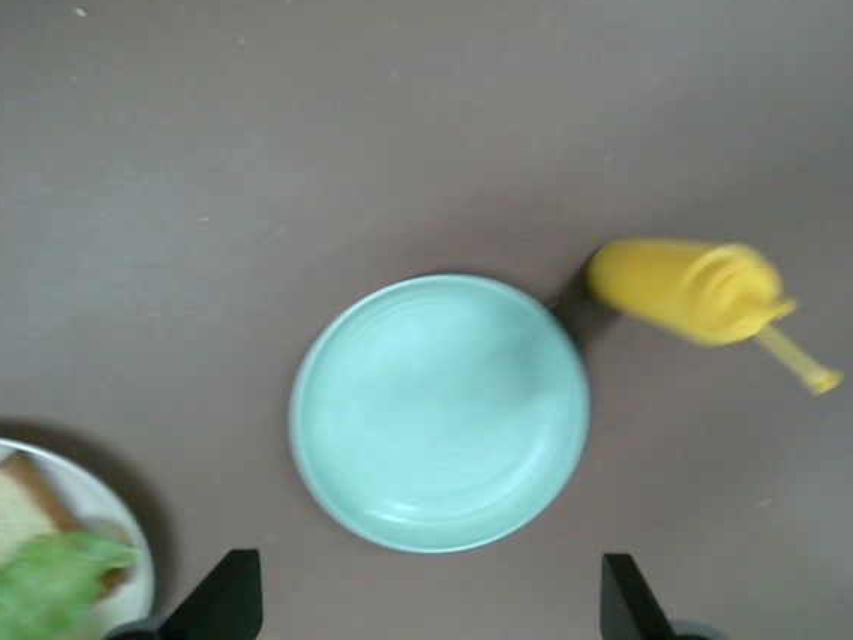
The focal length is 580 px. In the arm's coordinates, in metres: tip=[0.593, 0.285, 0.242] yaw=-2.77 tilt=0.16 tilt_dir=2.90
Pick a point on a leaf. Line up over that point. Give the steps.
Leaf: pixel (47, 585)
Going straight down, the gripper lands at: (410, 370)
Offset right in the picture ≈ -0.237 m
Offset up in the picture ≈ -0.123 m
Picture right, in the arm's axes = (cos(yaw), sin(yaw)) = (cos(-2.77), sin(-2.77)) = (-0.932, -0.363)
Picture up, in the arm's axes = (-sin(yaw), cos(yaw)) = (0.363, -0.932)
Move = offset right × picture right + offset up × picture up = -0.237 × (-0.932, -0.363) + (-0.123) × (0.363, -0.932) = (0.176, 0.201) m
Goal = tip + move = (0.593, 0.285) + (0.176, 0.201) = (0.769, 0.486) m
Distance to move = √(0.176² + 0.201²) = 0.267 m
Lined up already (within 0.02 m)? 0.267 ≥ 0.02, so no
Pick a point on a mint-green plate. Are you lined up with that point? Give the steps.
Mint-green plate: pixel (439, 411)
Going straight down, the gripper lands at: (410, 370)
Offset right in the picture ≈ 0.020 m
Offset up in the picture ≈ -0.030 m
Picture right, in the arm's axes = (cos(yaw), sin(yaw)) = (cos(-2.77), sin(-2.77)) = (-0.932, -0.363)
Picture up, in the arm's axes = (-sin(yaw), cos(yaw)) = (0.363, -0.932)
Move = offset right × picture right + offset up × picture up = 0.020 × (-0.932, -0.363) + (-0.030) × (0.363, -0.932) = (-0.030, 0.021) m
Goal = tip + move = (0.593, 0.285) + (-0.030, 0.021) = (0.563, 0.306) m
Distance to move = √((-0.030)² + 0.021²) = 0.037 m
Lined up (within 0.02 m)? 0.037 ≥ 0.02, so no
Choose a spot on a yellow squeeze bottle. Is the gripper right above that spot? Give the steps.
Yellow squeeze bottle: pixel (709, 293)
Going straight down, the gripper lands at: (410, 370)
Offset right in the picture ≈ 0.136 m
Offset up in the picture ≈ 0.064 m
Picture right, in the arm's axes = (cos(yaw), sin(yaw)) = (cos(-2.77), sin(-2.77)) = (-0.932, -0.363)
Picture up, in the arm's axes = (-sin(yaw), cos(yaw)) = (0.363, -0.932)
Move = offset right × picture right + offset up × picture up = 0.136 × (-0.932, -0.363) + 0.064 × (0.363, -0.932) = (-0.104, -0.109) m
Goal = tip + move = (0.593, 0.285) + (-0.104, -0.109) = (0.489, 0.176) m
Distance to move = √((-0.104)² + (-0.109)²) = 0.151 m
Lined up (within 0.02 m)? 0.151 ≥ 0.02, so no
